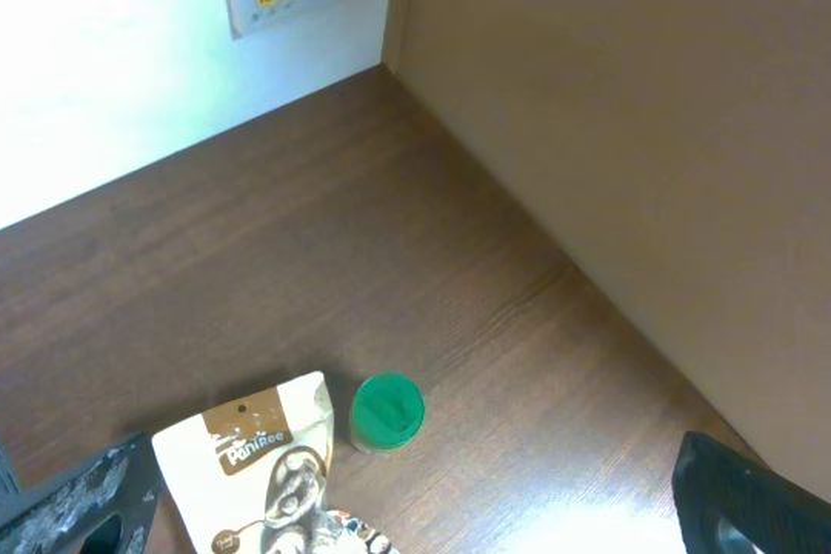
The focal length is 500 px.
If a hook dragged the pouch horizontally until it lined up with the picture's centre, would it move right or left? Right
Which direction, right or left, do you sweep the pouch to get it farther from the gripper, as the camera sees it? Left
